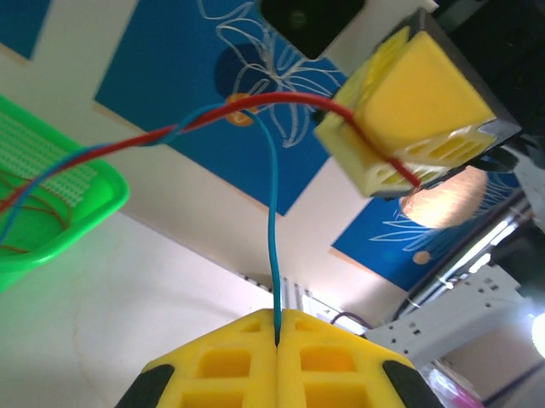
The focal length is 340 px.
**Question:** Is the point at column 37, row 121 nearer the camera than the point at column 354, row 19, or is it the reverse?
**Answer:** Depth-wise, of the point at column 37, row 121 and the point at column 354, row 19, the nearer is the point at column 354, row 19.

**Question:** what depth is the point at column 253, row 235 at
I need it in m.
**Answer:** The point at column 253, row 235 appears at a camera distance of 0.707 m.

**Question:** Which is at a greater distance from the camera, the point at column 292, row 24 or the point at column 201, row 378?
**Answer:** Measured from the camera, the farther of the point at column 292, row 24 and the point at column 201, row 378 is the point at column 292, row 24.

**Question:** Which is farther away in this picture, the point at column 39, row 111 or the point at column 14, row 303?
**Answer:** In this photo, of the point at column 39, row 111 and the point at column 14, row 303, the more distant one is the point at column 39, row 111.

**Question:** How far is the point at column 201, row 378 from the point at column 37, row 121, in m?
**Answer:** The actual distance between the point at column 201, row 378 and the point at column 37, row 121 is close to 0.557 m.

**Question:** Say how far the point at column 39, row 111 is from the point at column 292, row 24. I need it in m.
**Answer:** The estimated distance from the point at column 292, row 24 to the point at column 39, row 111 is 0.616 m.

